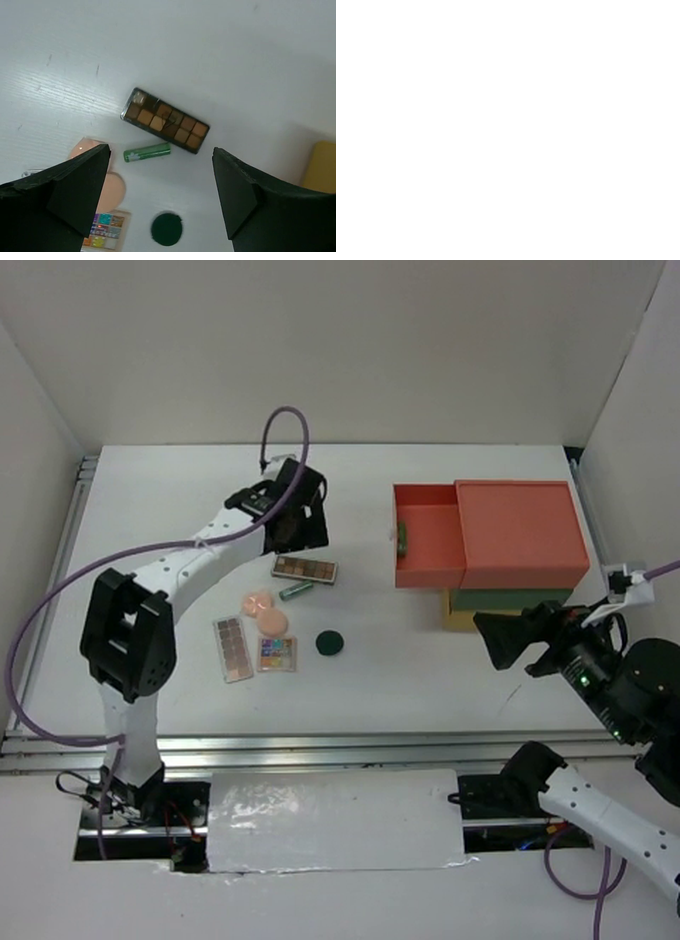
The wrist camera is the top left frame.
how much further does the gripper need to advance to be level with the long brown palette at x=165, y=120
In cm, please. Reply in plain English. Close to 13.0 centimetres.
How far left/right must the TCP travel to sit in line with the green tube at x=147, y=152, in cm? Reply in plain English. 2.6 centimetres to the left or so.
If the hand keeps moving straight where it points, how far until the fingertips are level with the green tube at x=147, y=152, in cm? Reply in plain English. That'd be 8.7 centimetres.
